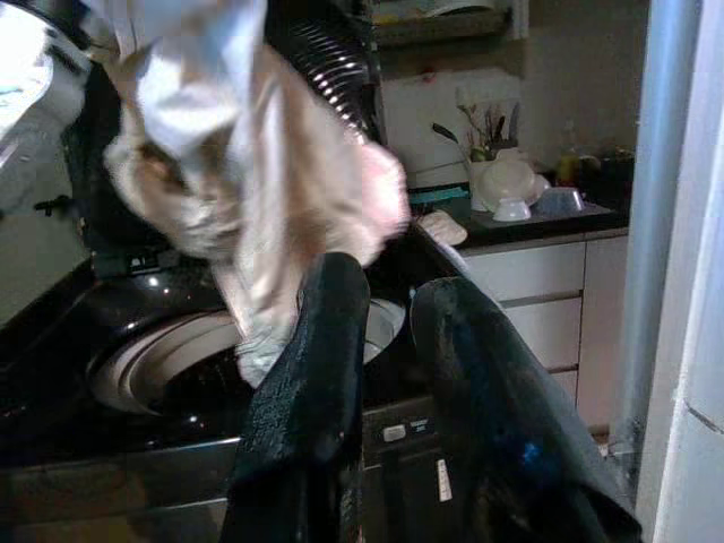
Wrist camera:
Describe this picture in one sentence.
Two black gripper fingers are in front of an open top-loading washing machine, with a blurry bundle of beige, white and pink fabric above it and a kitchen counter behind.
Depth-wise, the spot at (354, 265) or the spot at (419, 447): which comes first? Return JSON.
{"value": "spot at (354, 265)"}
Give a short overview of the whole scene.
A black top-loading washing machine stands open in a kitchen, with light-coloured fabric blurred by motion over its opening. Two dark gripper fingers reach in from the bottom of the view. Behind the machine is a dark counter with white drawers, bowls and a holder of utensils.
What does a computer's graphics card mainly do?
Renders images for the display
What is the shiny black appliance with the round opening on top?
A top-loading washing machine
